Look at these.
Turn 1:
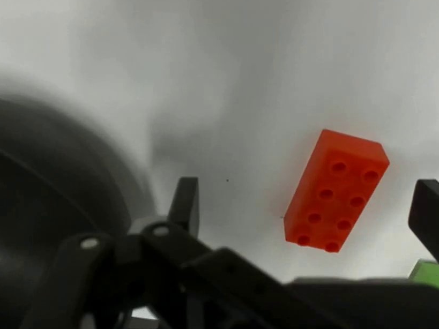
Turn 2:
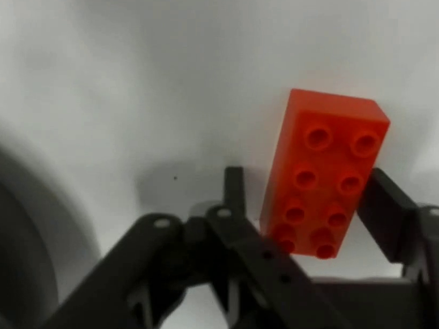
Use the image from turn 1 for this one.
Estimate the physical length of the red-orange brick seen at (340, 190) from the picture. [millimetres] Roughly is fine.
~64 mm
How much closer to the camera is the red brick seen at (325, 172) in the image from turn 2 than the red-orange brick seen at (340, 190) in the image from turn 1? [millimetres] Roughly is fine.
57 mm
